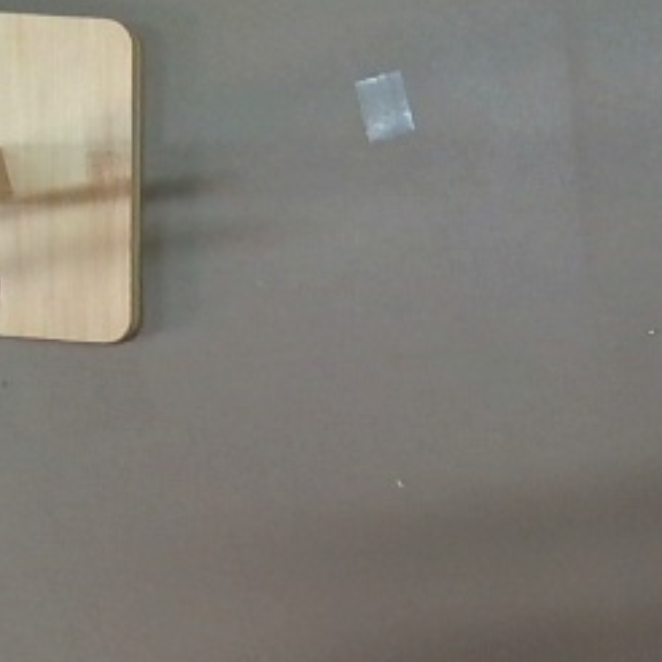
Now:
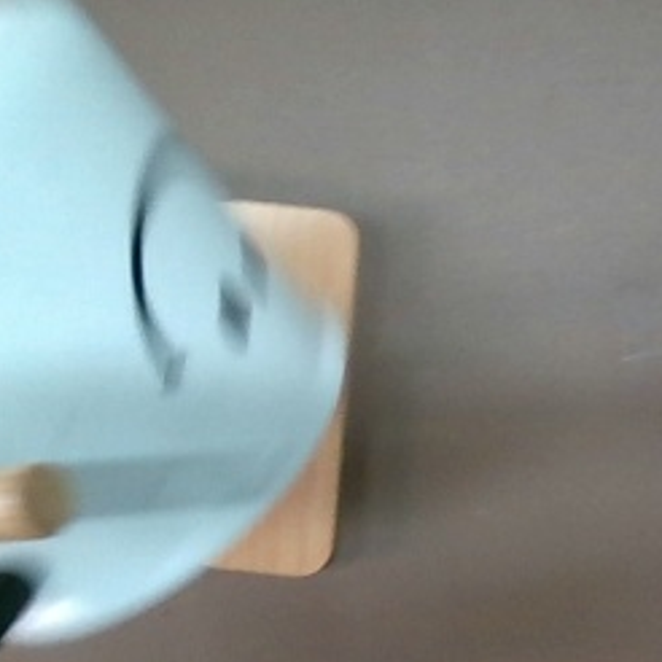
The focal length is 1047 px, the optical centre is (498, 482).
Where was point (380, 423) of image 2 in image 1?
[168, 206]
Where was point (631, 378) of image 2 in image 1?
[379, 154]
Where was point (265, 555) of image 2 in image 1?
[70, 321]
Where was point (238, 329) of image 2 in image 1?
moved
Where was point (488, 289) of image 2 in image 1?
[251, 81]
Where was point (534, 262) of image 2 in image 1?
[288, 55]
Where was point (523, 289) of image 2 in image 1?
[280, 80]
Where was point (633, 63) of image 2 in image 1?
out of view
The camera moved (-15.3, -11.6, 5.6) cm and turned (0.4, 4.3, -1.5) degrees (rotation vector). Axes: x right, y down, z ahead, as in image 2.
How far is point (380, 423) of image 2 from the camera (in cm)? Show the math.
Match in image 1: (168, 206)
Lens distortion: small
Without the rotation = (168, 206) rotated by (-0.4, -4.3, 1.5) degrees = (88, 197)
Parallax in x = 88 - 380 = -292 px
Pixels from centre = 88 - 498 = -410 px
Depth = (focal length × move right - pixels from centre × move ahead) / parallax = (1047 × (-15.3) - (-410) × 5.6) / (-292) = (-16019.1 - (-2296)) / (-292) = -13723.1 / (-292) = 47.0 cm
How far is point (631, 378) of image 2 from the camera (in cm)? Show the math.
Match in image 1: (379, 154)
Lens distortion: small
Without the rotation = (379, 154) rotated by (-0.4, -4.3, 1.5) degrees = (308, 154)
Parallax in x = 308 - 631 = -323 px
Pixels from centre = 308 - 498 = -190 px
Depth = (focal length × move right - pixels from centre × move ahead) / parallax = (1047 × (-15.3) - (-190) × 5.6) / (-323) = (-16019.1 - (-1064)) / (-323) = -14955.1 / (-323) = 46.3 cm
